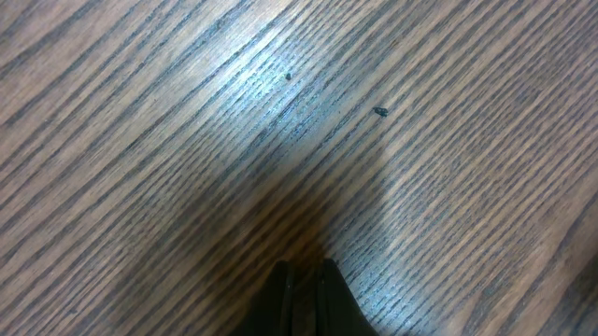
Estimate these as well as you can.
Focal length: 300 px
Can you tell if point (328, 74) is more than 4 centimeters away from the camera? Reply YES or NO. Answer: YES.
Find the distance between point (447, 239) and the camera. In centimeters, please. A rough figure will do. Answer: 10 centimeters.
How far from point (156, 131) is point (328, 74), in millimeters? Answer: 57 millimeters.
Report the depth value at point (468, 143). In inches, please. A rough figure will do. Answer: 4 inches.
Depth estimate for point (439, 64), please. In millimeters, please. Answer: 99 millimeters.
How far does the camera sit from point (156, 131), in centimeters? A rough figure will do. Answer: 9 centimeters.
